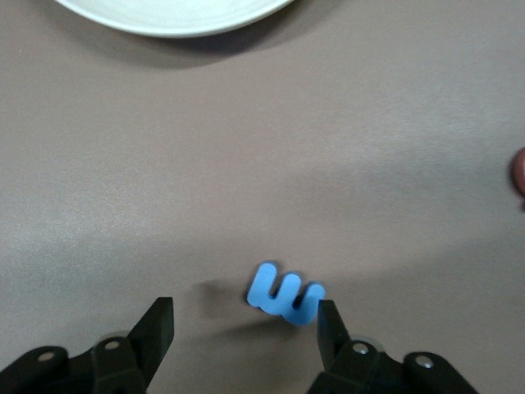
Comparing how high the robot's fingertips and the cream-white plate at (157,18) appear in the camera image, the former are lower.
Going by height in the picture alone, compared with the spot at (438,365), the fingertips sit higher.
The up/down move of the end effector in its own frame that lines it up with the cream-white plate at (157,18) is 15.6 cm up.
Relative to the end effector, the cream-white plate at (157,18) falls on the left.
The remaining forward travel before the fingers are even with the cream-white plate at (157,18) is 1.4 cm.
